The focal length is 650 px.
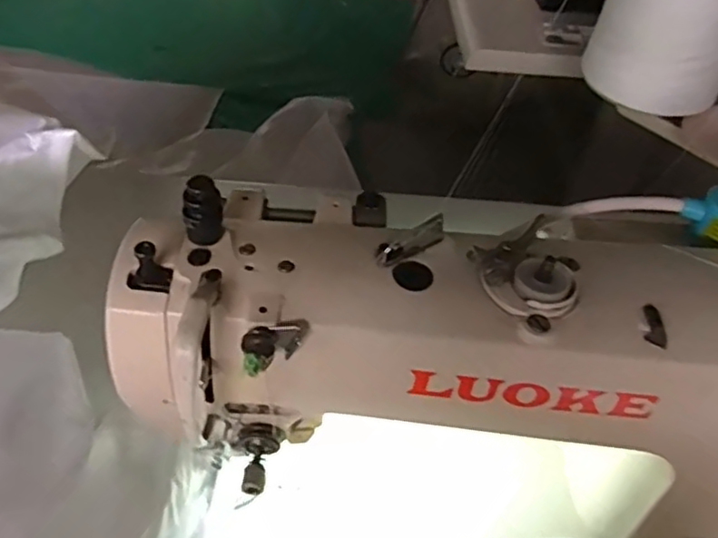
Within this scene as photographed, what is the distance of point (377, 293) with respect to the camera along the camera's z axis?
324 millimetres

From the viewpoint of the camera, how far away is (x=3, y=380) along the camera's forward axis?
451mm

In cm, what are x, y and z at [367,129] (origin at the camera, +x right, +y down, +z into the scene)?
(3.1, -51.1, 233.6)

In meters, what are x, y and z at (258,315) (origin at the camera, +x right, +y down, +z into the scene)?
(-0.048, 0.022, 0.311)

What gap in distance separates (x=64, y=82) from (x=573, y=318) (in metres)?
2.092

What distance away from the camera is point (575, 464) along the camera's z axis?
1.557ft

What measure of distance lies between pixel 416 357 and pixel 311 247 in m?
0.079

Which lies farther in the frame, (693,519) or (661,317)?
(693,519)

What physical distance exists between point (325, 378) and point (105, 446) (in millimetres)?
189

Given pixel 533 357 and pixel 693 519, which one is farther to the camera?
pixel 693 519

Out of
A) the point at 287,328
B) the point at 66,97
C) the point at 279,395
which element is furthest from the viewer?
the point at 66,97

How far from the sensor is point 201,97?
7.015 feet

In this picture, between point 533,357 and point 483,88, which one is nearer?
point 533,357

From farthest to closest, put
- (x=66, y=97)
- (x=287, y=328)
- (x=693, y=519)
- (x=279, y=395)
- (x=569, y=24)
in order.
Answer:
(x=66, y=97), (x=569, y=24), (x=693, y=519), (x=279, y=395), (x=287, y=328)

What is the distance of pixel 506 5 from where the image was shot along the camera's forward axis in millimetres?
1137

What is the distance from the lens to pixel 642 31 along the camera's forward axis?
27.16 inches

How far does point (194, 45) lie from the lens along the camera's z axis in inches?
102.32

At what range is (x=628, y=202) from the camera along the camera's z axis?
41.1 centimetres

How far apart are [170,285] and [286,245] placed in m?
0.062

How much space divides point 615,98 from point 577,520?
0.498m

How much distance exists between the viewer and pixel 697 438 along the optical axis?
35.6 cm

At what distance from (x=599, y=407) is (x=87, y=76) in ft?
6.943

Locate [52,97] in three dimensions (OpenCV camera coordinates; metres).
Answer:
(-0.952, -0.535, 2.017)
